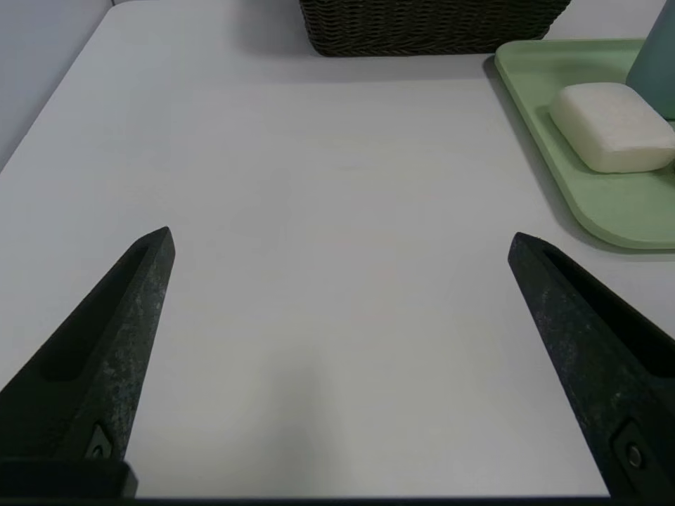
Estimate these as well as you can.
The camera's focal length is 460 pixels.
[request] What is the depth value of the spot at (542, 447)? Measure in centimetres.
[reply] about 22.1 cm
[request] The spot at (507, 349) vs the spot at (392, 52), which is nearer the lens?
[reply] the spot at (507, 349)
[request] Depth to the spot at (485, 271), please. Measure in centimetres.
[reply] about 28.8 cm
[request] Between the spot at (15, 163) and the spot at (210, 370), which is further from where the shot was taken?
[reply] the spot at (15, 163)
